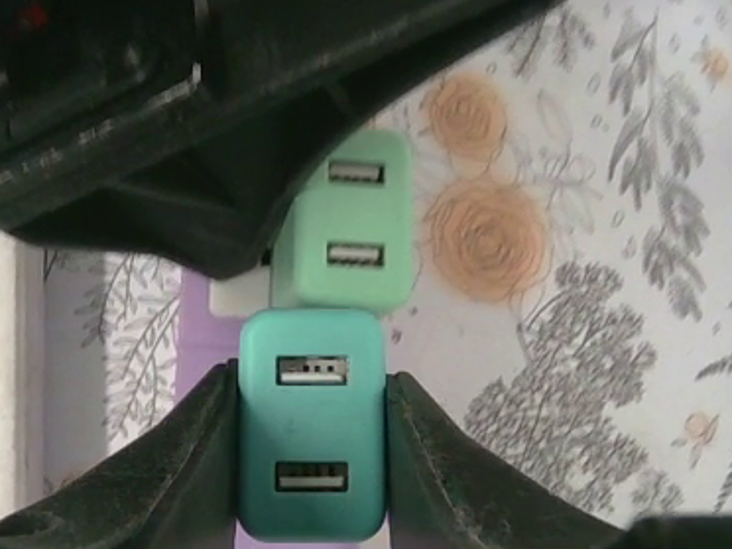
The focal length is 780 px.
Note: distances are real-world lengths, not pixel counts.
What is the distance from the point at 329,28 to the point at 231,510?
0.07 m

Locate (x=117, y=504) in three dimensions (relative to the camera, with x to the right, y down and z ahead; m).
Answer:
(-0.026, 0.024, 0.080)

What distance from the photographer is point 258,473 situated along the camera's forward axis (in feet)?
0.34

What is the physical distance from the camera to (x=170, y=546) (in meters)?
0.06

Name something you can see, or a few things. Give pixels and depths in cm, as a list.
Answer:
- teal plug (307, 449): 12.9 cm

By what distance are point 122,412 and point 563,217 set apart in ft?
0.50

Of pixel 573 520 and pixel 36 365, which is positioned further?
pixel 36 365

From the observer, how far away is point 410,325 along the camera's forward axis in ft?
0.79

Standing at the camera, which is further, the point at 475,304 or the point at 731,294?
the point at 731,294

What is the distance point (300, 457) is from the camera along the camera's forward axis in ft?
0.42

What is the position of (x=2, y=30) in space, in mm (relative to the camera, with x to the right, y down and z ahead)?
(-59, -39, 122)

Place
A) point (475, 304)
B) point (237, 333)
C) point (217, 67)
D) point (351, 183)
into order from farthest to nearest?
1. point (475, 304)
2. point (237, 333)
3. point (351, 183)
4. point (217, 67)

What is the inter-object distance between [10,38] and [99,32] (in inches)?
0.66

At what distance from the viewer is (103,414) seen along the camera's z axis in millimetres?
217

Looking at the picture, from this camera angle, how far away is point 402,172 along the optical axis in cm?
16.7

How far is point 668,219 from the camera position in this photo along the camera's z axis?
0.27 meters

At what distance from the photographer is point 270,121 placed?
0.14 m
